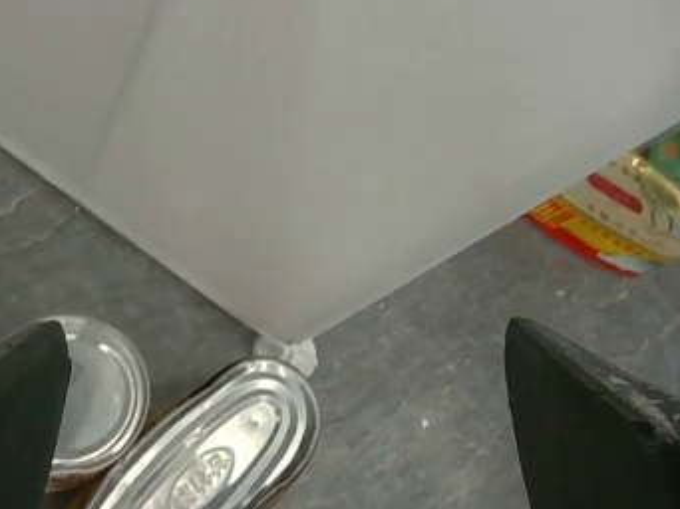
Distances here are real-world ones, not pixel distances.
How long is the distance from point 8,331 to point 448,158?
0.788 feet

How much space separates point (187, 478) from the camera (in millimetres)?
346

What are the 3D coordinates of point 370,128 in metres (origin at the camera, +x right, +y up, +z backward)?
(0.010, 0.042, -0.256)

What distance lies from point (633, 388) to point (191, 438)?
0.272 m

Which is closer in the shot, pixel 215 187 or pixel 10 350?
pixel 10 350

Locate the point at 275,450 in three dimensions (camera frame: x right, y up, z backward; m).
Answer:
(-0.031, -0.093, -0.370)

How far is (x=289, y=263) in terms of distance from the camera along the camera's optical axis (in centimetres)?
34.8

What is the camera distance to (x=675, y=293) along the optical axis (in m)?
0.592

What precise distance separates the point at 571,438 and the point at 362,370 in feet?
1.118

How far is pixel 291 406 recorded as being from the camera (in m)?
0.377

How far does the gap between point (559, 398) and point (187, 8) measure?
188mm

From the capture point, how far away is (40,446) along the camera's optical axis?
0.131 metres

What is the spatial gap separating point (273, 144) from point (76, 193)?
0.154m

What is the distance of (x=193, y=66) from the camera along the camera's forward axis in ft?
0.898

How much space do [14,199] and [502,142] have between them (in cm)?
26.9

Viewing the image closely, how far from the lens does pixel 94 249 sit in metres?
0.403

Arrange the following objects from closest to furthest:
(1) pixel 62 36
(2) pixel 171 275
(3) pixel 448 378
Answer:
(1) pixel 62 36 → (2) pixel 171 275 → (3) pixel 448 378

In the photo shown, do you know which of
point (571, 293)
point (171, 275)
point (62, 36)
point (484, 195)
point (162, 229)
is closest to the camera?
point (484, 195)

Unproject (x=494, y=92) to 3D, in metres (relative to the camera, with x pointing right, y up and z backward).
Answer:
(0.044, 0.046, -0.222)

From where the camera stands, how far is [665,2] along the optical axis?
0.593 ft

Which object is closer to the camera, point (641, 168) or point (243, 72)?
point (243, 72)

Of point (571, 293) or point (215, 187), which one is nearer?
point (215, 187)

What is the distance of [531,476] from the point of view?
13.4 centimetres
